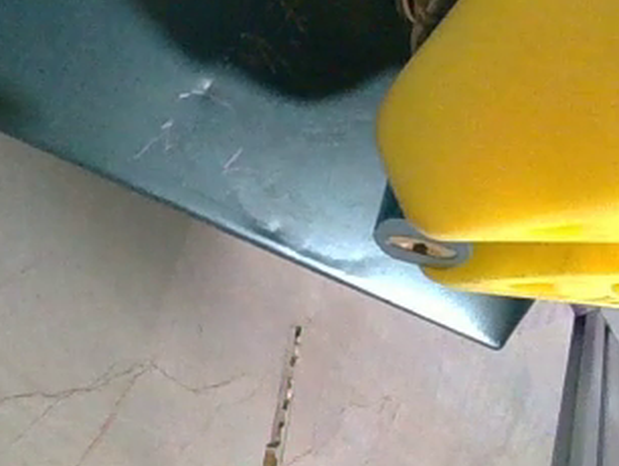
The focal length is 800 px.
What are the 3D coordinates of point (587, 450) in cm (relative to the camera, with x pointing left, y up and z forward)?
(-15.1, -11.9, 44.6)

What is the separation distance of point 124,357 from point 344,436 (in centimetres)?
9.0

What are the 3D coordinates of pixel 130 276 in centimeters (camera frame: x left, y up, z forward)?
(4.4, -1.1, 19.3)

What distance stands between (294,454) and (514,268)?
0.135 metres

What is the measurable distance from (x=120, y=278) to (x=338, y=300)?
0.105 m

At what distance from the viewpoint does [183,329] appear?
20.1cm

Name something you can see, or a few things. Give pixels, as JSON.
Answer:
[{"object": "key", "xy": [282, 412]}]

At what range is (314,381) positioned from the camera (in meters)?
0.243

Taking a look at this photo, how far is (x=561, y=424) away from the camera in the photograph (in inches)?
16.70

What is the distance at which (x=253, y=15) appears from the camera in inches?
3.81

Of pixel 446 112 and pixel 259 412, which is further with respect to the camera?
pixel 259 412

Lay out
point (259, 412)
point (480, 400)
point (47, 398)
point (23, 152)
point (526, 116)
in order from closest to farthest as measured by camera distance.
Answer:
point (526, 116) → point (47, 398) → point (23, 152) → point (259, 412) → point (480, 400)

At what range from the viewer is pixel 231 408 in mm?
204

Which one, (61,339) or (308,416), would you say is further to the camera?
(308,416)

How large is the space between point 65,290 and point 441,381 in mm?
189

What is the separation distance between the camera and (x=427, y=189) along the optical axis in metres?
0.080

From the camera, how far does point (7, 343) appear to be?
0.505 feet

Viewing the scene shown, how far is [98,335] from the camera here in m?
0.176
